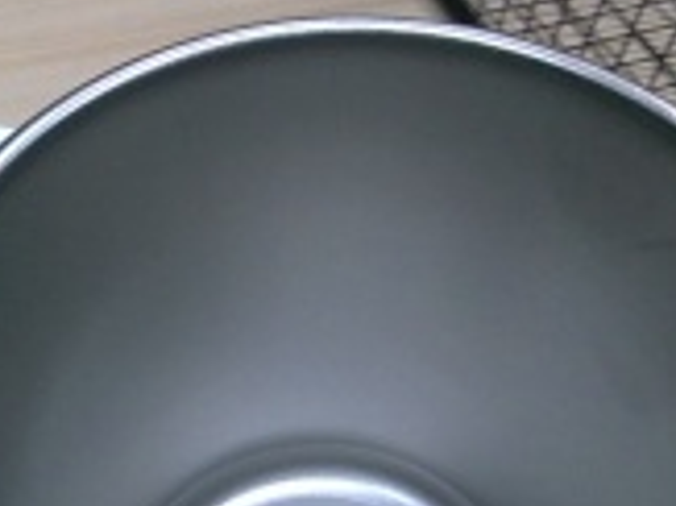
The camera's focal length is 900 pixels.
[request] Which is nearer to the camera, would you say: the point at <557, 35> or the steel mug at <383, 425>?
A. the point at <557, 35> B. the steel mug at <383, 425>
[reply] B. the steel mug at <383, 425>
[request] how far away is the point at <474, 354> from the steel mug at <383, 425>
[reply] 1.6 cm
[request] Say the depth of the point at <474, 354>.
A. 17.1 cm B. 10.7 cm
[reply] B. 10.7 cm
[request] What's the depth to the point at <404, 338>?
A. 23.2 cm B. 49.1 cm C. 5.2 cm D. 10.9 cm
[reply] D. 10.9 cm
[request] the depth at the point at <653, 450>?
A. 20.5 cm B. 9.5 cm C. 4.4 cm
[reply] B. 9.5 cm
